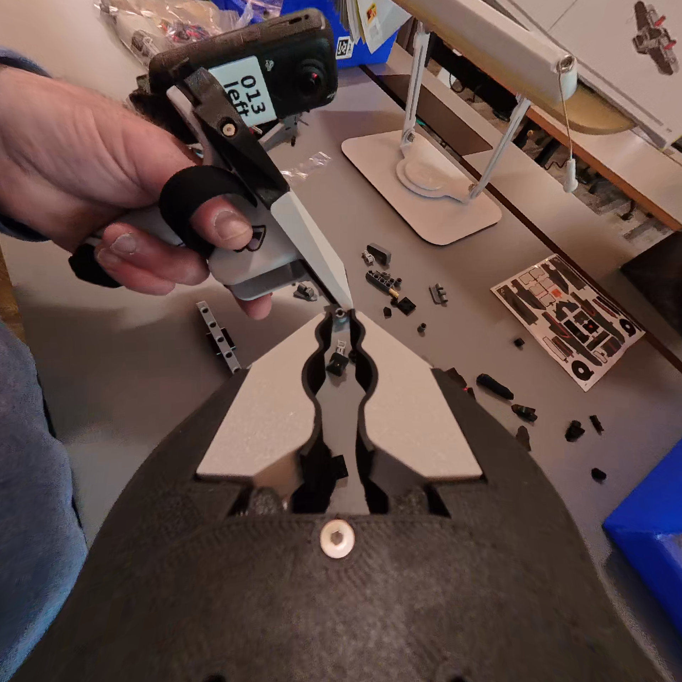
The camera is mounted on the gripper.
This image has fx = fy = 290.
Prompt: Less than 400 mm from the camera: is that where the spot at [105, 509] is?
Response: yes

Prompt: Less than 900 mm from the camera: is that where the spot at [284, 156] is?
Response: yes

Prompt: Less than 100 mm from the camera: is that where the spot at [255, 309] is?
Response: no

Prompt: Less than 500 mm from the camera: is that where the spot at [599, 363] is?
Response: yes

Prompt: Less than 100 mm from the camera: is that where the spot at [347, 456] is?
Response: no

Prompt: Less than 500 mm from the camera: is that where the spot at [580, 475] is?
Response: yes

